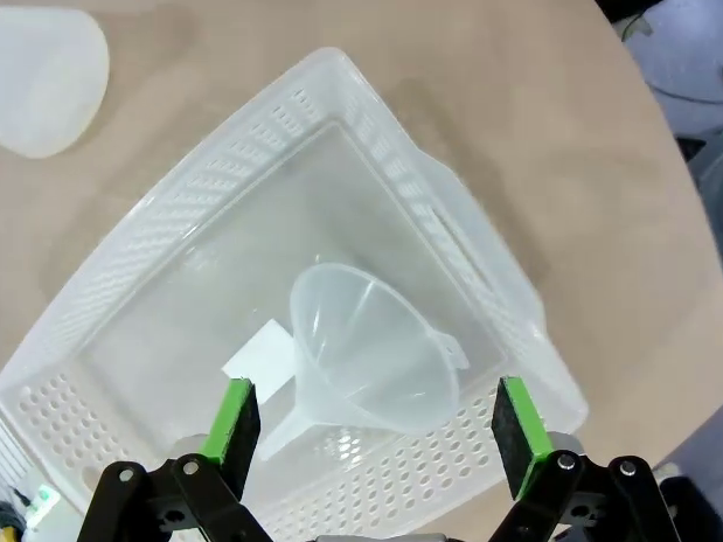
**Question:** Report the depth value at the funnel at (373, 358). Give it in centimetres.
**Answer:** 26.2

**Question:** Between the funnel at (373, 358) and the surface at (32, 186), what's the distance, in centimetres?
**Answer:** 27.7

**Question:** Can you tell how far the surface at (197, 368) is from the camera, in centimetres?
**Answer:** 26.4

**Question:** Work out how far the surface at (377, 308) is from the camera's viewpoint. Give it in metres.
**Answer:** 0.257

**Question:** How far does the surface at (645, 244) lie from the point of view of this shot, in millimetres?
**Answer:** 250

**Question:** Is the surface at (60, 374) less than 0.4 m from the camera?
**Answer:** Yes.

